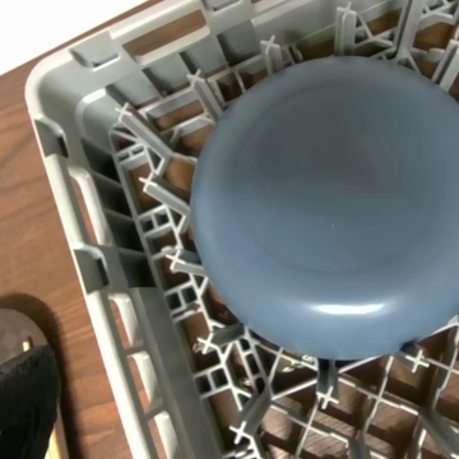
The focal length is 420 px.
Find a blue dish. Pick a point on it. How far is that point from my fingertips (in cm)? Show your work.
Where the fingertips would meet: at (274, 379), depth ≈ 9.5 cm
Blue dish: at (346, 209), depth ≈ 22.5 cm
Forward = object depth − fingertip depth = 22.5 − 9.5 = 13.0 cm
Right of the fingertips ≈ 3.8 cm
Down from the fingertips ≈ -4.5 cm
Distance = √(forward² + right² + down²) = √(13.0² + 3.8² + (-4.5)²) = 14.3 cm
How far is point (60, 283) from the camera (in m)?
0.355
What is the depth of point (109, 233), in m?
0.289
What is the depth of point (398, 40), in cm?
32.3
